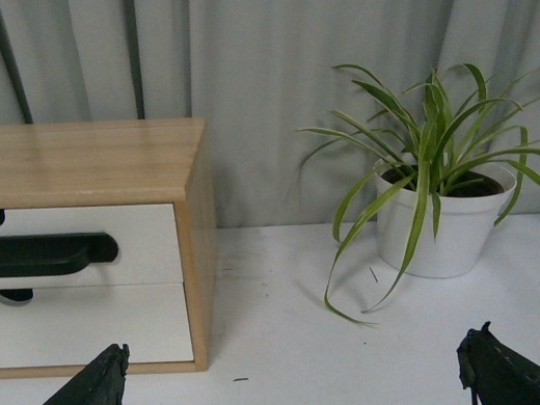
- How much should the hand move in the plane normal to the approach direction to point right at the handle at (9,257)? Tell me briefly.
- The gripper should go 0.20 m left and 0.11 m down.
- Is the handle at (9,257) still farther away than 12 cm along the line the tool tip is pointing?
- Yep
